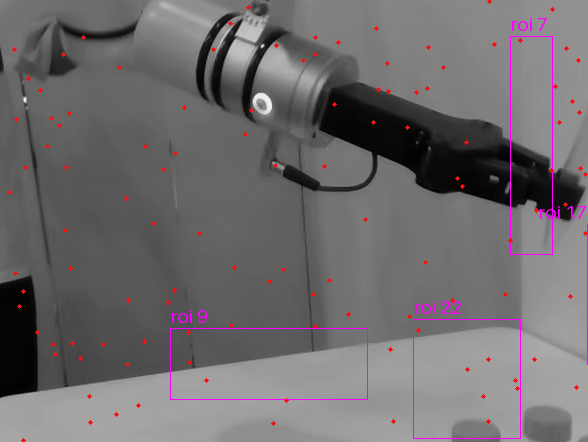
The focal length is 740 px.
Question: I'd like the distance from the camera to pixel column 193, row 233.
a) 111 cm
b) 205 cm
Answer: b

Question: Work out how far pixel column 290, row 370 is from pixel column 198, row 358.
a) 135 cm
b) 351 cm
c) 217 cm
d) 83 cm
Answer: a

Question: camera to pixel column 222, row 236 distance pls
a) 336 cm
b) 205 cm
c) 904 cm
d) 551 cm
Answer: b

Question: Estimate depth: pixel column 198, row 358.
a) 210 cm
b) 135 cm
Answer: a

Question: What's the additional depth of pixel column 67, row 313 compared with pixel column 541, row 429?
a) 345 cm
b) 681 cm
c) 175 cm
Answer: c

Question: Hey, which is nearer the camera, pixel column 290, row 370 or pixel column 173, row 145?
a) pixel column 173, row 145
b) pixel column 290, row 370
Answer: b

